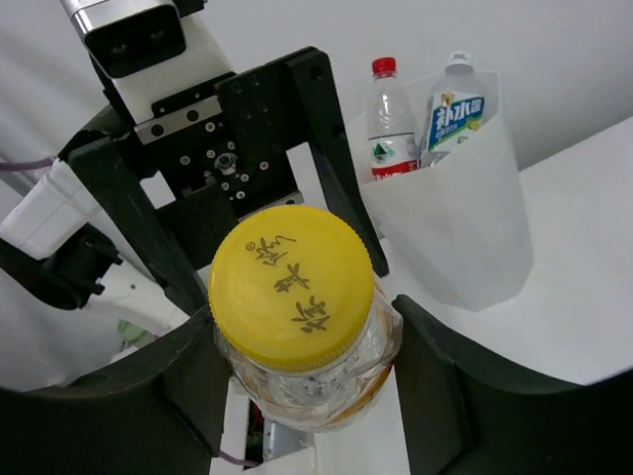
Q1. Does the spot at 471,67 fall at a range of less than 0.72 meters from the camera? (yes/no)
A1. yes

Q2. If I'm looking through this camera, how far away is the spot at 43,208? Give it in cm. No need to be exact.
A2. Maybe 39 centimeters.

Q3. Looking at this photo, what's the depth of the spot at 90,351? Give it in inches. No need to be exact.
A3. Depth: 44 inches.

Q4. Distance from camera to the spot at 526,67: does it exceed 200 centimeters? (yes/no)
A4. no

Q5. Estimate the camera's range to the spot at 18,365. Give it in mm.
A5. The depth is 1140 millimeters.

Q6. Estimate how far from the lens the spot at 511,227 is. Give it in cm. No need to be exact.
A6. 50 centimeters from the camera.

